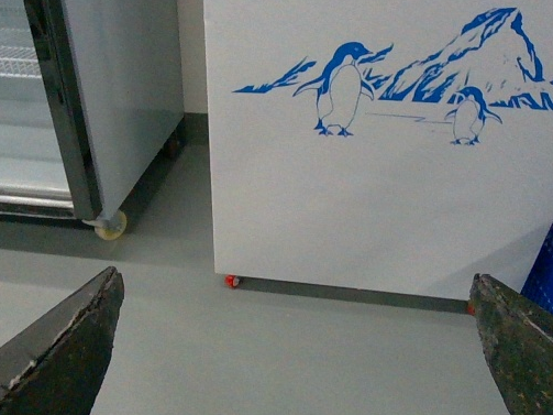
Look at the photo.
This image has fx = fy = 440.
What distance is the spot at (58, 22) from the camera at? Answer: Measured from the camera, the spot at (58, 22) is 59.8 centimeters away.
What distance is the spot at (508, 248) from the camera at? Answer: Measured from the camera, the spot at (508, 248) is 67.5 centimeters away.
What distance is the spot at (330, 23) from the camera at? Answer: Measured from the camera, the spot at (330, 23) is 52.1 centimeters away.
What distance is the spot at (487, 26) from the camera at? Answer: Measured from the camera, the spot at (487, 26) is 50.6 centimeters away.
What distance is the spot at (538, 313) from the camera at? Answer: Measured from the camera, the spot at (538, 313) is 8.6 centimeters away.
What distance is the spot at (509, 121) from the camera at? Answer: Measured from the camera, the spot at (509, 121) is 56.2 centimeters away.
